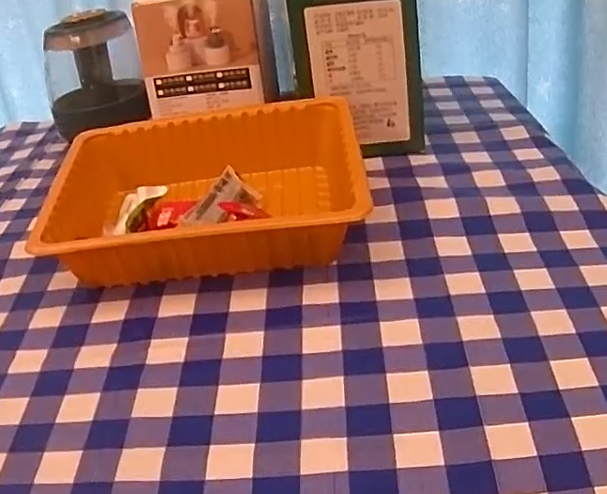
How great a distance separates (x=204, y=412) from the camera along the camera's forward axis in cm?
44.6

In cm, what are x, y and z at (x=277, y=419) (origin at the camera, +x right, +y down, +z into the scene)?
(-1.6, 10.8, 43.3)

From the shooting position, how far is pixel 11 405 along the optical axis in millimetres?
466

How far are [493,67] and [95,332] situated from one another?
69.8 centimetres

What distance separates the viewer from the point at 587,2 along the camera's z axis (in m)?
0.913

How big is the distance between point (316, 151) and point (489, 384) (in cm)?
33.7

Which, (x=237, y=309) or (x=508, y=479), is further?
(x=237, y=309)

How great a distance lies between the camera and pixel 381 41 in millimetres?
680

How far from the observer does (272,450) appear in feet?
1.349

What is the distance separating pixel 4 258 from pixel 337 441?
0.403 m

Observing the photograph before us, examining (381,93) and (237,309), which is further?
(381,93)

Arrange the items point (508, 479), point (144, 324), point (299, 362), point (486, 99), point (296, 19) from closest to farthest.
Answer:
point (508, 479)
point (299, 362)
point (144, 324)
point (296, 19)
point (486, 99)

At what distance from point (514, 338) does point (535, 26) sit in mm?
647

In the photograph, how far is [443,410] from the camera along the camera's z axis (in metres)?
0.425

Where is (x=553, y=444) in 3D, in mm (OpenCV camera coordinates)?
(151, 113, 389)

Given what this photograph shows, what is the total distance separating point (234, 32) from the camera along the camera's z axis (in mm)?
750

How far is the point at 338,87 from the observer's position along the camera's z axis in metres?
0.701

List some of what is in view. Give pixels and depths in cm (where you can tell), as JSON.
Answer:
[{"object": "snack packets", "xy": [204, 212]}, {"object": "tray", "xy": [195, 257], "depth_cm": 55.9}, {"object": "jar", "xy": [92, 73], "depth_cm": 84.1}]
